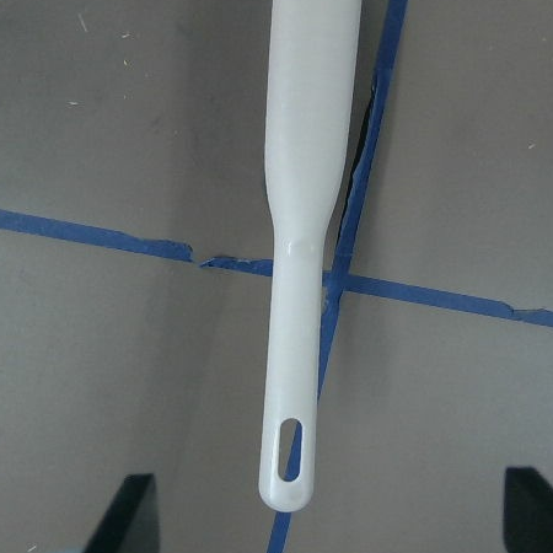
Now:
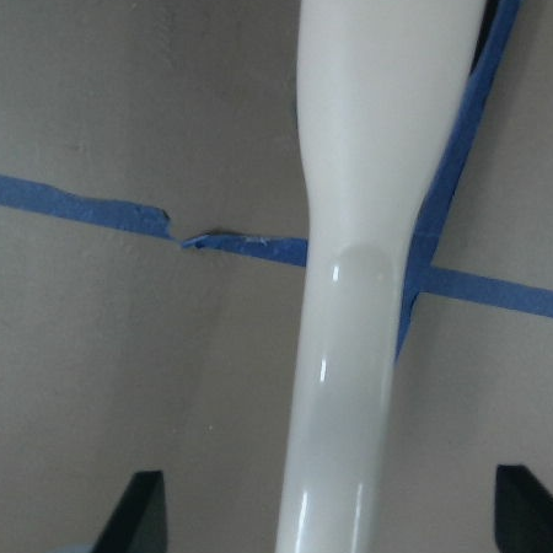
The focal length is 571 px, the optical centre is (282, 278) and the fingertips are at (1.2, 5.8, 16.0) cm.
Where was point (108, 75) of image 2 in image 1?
[160, 170]
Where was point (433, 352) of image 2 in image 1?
[354, 330]
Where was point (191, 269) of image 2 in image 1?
[205, 281]
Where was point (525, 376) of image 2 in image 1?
[413, 345]
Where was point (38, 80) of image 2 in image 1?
[120, 173]
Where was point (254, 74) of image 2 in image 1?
[241, 167]
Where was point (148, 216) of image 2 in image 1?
[179, 249]
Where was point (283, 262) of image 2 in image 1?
[260, 274]
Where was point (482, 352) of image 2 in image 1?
[384, 329]
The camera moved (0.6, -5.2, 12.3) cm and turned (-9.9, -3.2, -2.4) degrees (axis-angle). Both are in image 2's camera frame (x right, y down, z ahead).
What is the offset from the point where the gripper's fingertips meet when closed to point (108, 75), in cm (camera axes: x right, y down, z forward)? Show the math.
Match in image 1: (160, 170)
Lens distortion: small
Corrected for the turn = (160, 170) rotated by (9.9, 3.2, 2.4) degrees = (195, 60)
Parallax in x = 195 − 108 = 87 px
Pixels from centre = 195 − 282 = -87 px
Depth = (focal length × move right − pixels from centre × move ahead) / parallax = (571 × 0.6 − (-87) × 12.3) / 87 = (342.6 − (-1070.1)) / 87 = 1412.7 / 87 = 16.2 cm
Right of the camera = (x − centre x) × depth / focal length = (108 − 282) × 16.2 / 571 = -4.9 cm
Down from the camera = (y − centre y) × depth / focal length = (75 − 278) × 16.2 / 571 = -5.8 cm
Offset = (right, down, depth) − fingertips = (-4.9, -5.8, 16.2) − (1.2, 5.8, 16.0) = (-6.1, -11.6, 0.2) cm
Between the fingers? no
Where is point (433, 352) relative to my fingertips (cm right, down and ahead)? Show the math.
Match in image 1: (354, 330)
Lens distortion: small
Corrected for the turn = (354, 330) rotated by (9.9, 3.2, 2.4) degrees = (386, 235)
Parallax in y = 235 − 352 = -117 px
Pixels from centre = 235 − 278 = -43 px
Depth = (focal length × move down − pixels from centre × move ahead) / parallax = (571 × (-5.2) − (-43) × 12.3) / (-117) = (-2969.2 − (-528.9)) / (-117) = -2440.3 / (-117) = 20.9 cm
Right of the camera = (x − centre x) × depth / focal length = (433 − 282) × 20.9 / 571 = 5.5 cm
Down from the camera = (y − centre y) × depth / focal length = (352 − 278) × 20.9 / 571 = 2.7 cm
Offset = (right, down, depth) − fingertips = (5.5, 2.7, 20.9) − (1.2, 5.8, 16.0) = (4.3, -3.1, 4.9) cm
Between the fingers? no
